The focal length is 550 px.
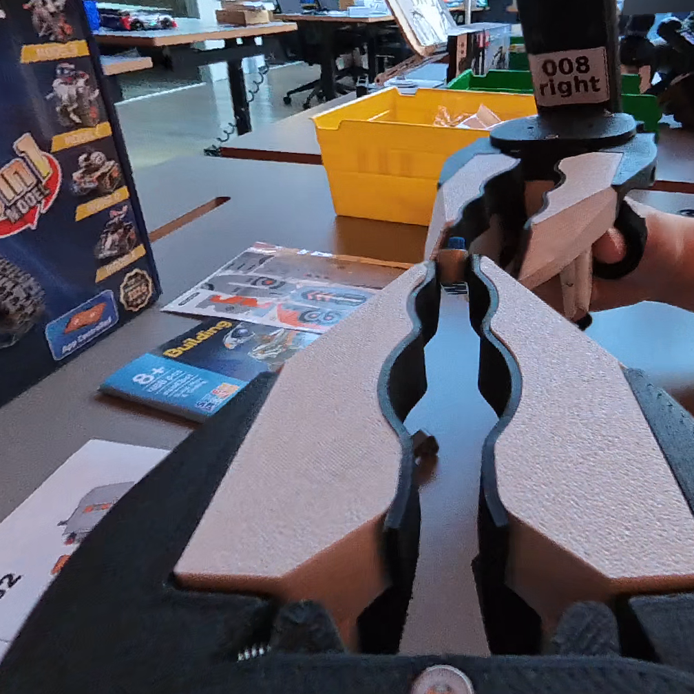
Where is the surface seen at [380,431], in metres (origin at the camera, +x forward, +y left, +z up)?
(0.085, -0.006, -0.013)

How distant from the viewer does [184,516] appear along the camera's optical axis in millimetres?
78

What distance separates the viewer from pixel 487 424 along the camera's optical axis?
0.304 metres

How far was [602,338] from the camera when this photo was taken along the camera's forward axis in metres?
0.366

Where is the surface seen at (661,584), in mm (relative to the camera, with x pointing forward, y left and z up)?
(59, -36, -27)

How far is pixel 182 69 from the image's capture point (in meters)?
2.433

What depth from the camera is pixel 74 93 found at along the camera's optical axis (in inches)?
14.30

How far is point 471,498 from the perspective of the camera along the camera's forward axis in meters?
0.263

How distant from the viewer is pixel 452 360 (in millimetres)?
359

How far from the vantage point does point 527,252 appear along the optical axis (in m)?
0.172

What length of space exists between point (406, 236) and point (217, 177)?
319 millimetres

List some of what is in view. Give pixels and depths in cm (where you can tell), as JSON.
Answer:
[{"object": "sticker sheet", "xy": [284, 291], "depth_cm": 45.8}, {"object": "blue pin", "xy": [456, 244]}, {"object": "dark table", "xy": [262, 198], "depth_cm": 66.5}]
